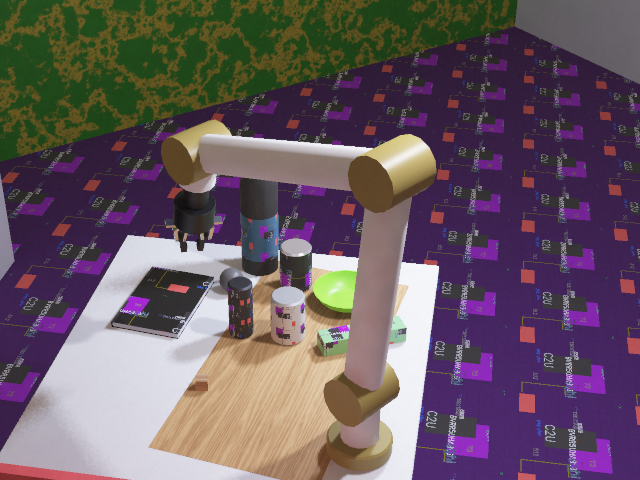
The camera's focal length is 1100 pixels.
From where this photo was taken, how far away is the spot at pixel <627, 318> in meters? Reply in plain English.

Somewhere near 4.0 meters.

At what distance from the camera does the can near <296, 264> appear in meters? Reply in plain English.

The can near <296, 264> sits about 2.5 meters away.

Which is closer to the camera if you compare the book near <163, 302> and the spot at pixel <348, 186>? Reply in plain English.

The spot at pixel <348, 186>, it seems.

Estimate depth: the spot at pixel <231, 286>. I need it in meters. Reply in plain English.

Somewhere near 2.3 meters.

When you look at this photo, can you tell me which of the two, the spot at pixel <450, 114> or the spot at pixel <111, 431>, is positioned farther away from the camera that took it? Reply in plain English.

the spot at pixel <450, 114>

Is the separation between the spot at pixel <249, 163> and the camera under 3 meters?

yes

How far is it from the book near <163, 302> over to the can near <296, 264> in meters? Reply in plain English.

Best guess: 0.3 meters.

